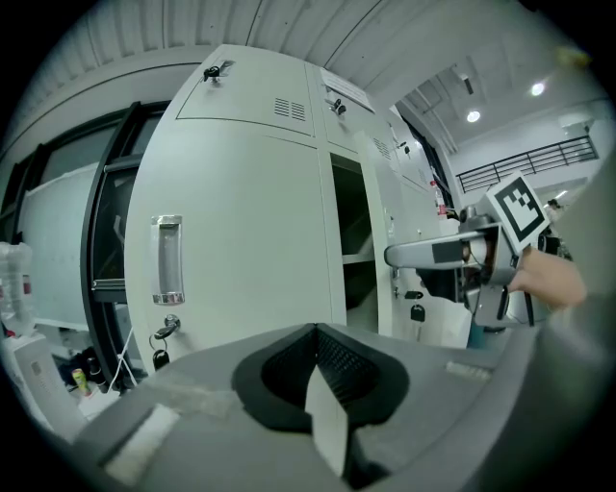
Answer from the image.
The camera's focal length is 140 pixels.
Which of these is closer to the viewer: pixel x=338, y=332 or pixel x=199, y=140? pixel x=338, y=332
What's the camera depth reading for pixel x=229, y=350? 6.2 centimeters
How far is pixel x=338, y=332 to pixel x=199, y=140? 29.1 centimeters
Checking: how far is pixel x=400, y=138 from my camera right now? 45.5 centimeters
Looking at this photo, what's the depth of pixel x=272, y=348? 6.8 centimeters
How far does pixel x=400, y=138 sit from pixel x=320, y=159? 49.8 centimeters
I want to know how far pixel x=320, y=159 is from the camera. 24.6 centimeters
